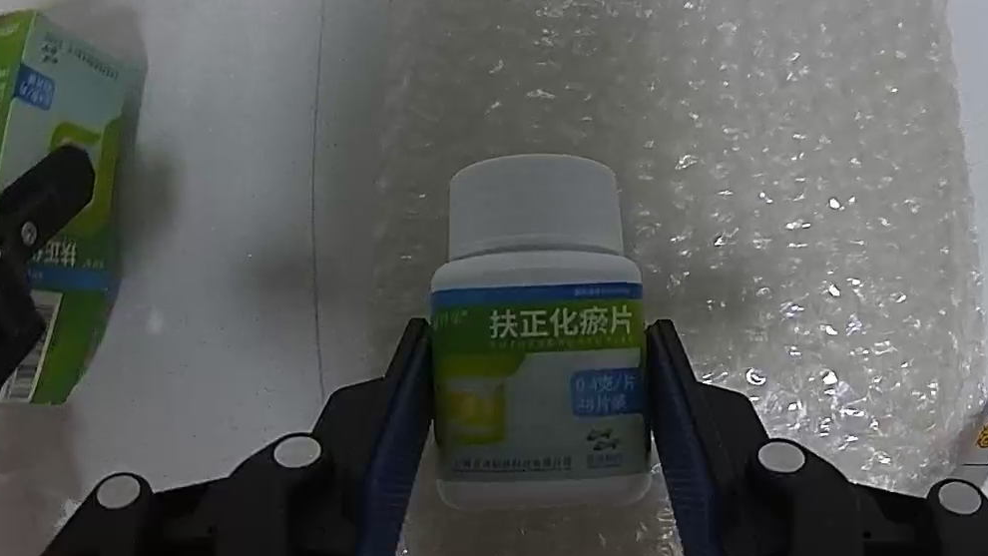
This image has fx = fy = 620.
How wide is the white pill bottle, for grasping purposes?
Answer: Looks like 1.5 inches.
Looking at this photo, what's the depth of the white pill bottle?
Answer: It's roughly 4.1 inches from the lens.
Please tell me the depth of the bubble wrap as seen from the camera.
Answer: About 6.6 inches from the camera.
